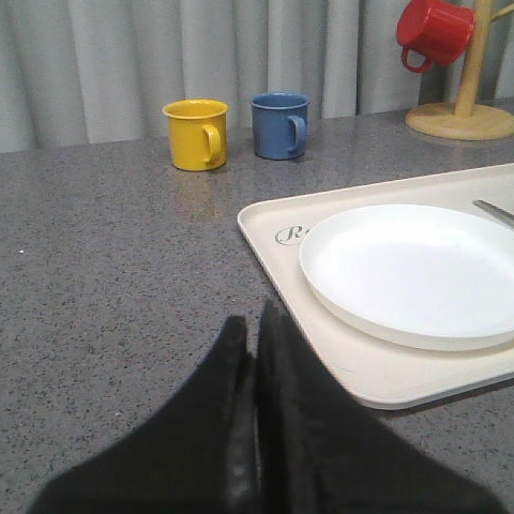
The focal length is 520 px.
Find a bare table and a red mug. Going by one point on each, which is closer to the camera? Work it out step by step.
Bare table: pixel (78, 278), depth ≈ 42.3 cm
Red mug: pixel (436, 32), depth ≈ 65.2 cm
Depths: 42.3 < 65.2
Answer: bare table
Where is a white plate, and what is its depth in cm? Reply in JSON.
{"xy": [422, 267], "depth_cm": 42.1}
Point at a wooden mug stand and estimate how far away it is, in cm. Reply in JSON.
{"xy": [466, 107], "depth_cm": 74.9}
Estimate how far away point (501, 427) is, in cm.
28.5
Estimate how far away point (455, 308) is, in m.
0.371
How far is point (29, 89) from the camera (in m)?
0.685
